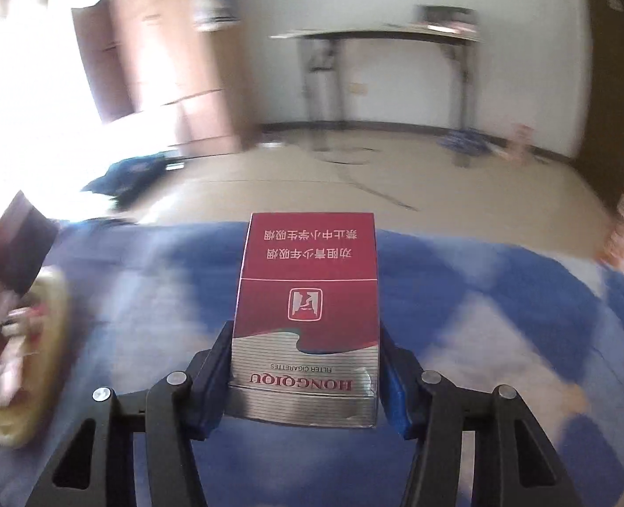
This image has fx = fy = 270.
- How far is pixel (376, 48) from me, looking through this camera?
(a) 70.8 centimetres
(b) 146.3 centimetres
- b
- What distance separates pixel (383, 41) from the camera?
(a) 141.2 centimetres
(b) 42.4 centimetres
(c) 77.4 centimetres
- a
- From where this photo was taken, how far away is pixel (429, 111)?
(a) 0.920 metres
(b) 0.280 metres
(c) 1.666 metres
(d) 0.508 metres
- c
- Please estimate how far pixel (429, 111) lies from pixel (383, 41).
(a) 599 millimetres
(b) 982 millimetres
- a
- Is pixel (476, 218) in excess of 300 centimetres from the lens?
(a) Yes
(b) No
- b
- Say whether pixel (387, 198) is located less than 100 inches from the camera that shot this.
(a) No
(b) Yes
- b
